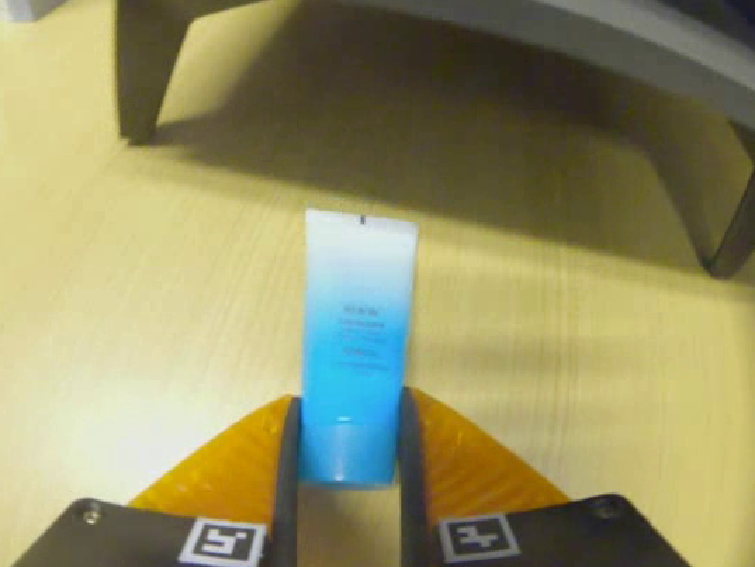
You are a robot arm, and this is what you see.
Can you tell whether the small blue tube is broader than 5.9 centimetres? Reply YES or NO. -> NO
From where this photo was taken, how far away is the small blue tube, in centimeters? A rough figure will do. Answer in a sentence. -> The depth is 15 centimetres.
